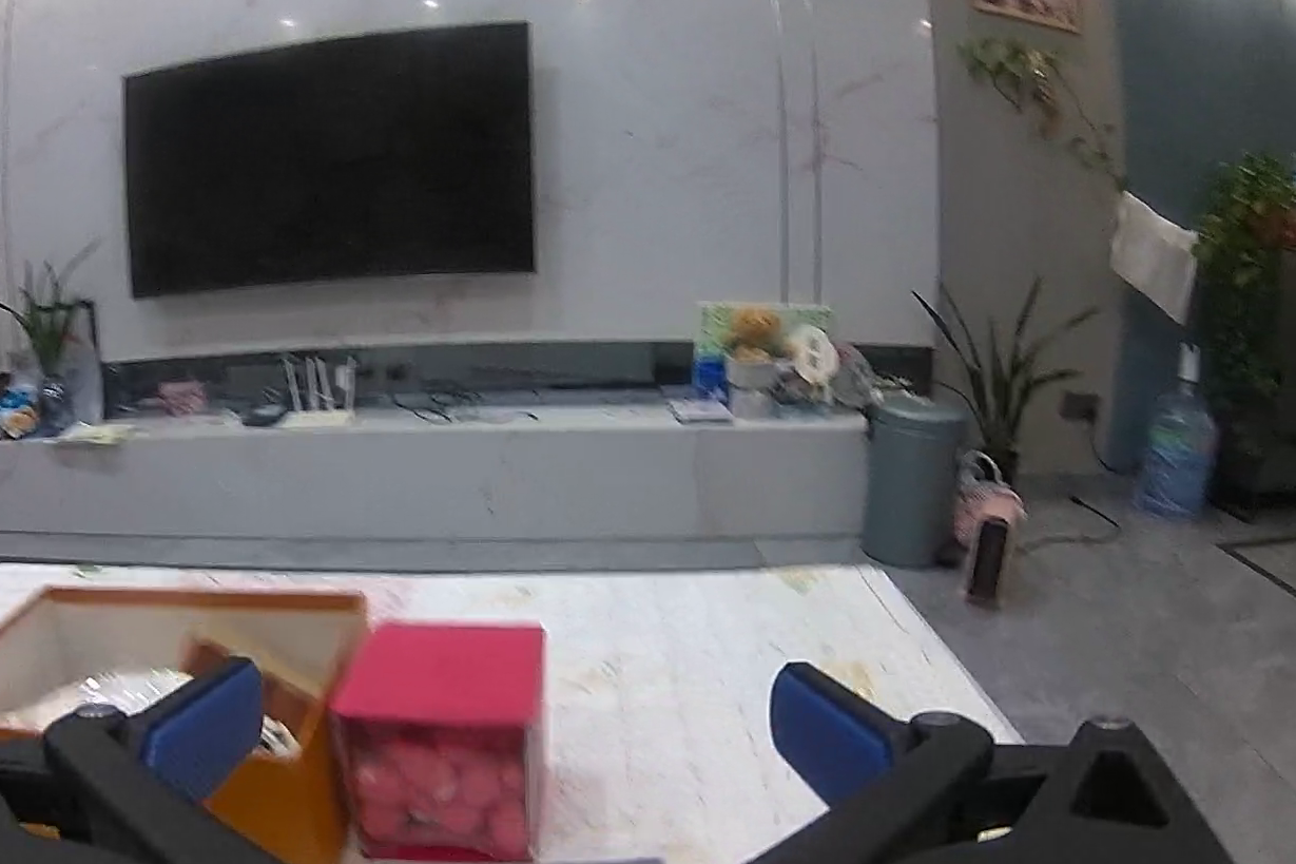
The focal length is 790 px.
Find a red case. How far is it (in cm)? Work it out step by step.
Pixel: (436, 708)
Endpoints: (336, 740), (544, 743)
Span in pixels = √((544 − 336)² + (743 − 740)²) = 208 px
Physical span ≈ 11.9 cm
Distance from the camera = focal length × physical span / span in pixels = 790 × 11.9 / 208 = 45.2 cm
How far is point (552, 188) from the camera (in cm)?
198.7
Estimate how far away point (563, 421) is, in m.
1.991
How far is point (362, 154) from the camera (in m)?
1.885
